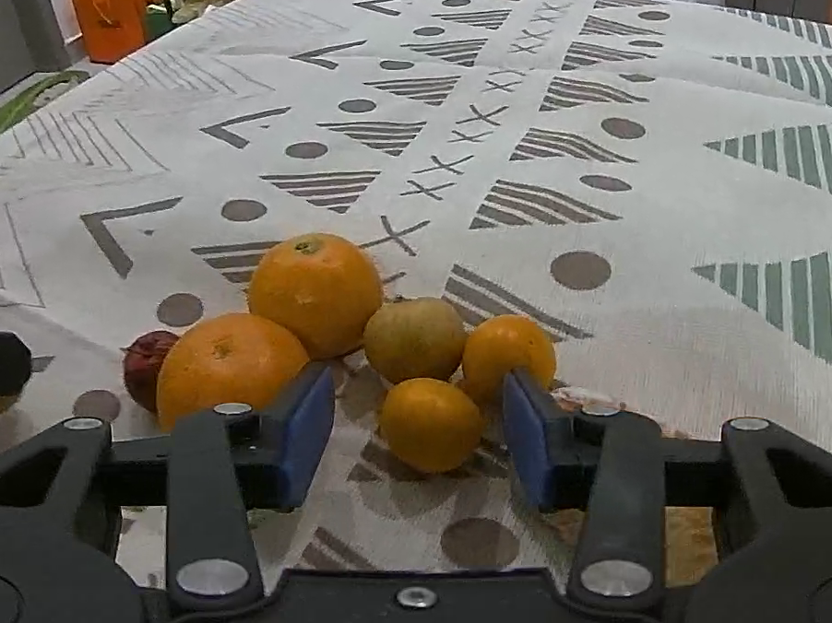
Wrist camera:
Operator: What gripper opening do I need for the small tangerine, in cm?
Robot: 2.7 cm.
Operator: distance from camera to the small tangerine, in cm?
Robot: 16.4 cm.
